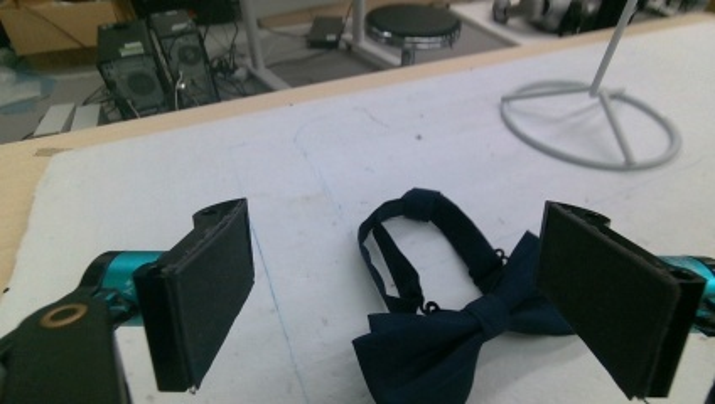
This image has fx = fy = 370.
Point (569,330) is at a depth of 17.3 cm.
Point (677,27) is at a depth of 47.5 cm.
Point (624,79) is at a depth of 37.1 cm.
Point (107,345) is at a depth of 5.2 cm.
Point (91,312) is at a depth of 6.1 cm.
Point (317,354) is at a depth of 17.1 cm.
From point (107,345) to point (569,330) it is 18.7 cm.
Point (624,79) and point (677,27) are 20.6 cm apart.
